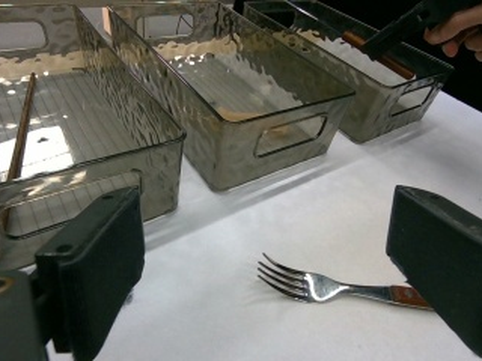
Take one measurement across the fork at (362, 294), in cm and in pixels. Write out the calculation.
Real size ≈ 12.7 cm
Opposite edges: (257, 271), (426, 309)
Size in the image = √((426 - 257)² + (309 - 271)²) = 173 px
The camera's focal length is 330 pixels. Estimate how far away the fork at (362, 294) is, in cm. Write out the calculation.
Distance from the camera = focal length · real size / size in the image = 330 · 12.7 / 173 = 24.2 cm
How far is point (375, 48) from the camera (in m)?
0.377
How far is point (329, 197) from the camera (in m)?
0.311
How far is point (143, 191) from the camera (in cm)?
23.0
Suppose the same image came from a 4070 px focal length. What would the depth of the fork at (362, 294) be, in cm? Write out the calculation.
Distance from the camera = focal length · real size / size in the image = 4070 · 12.7 / 173 = 298.8 cm
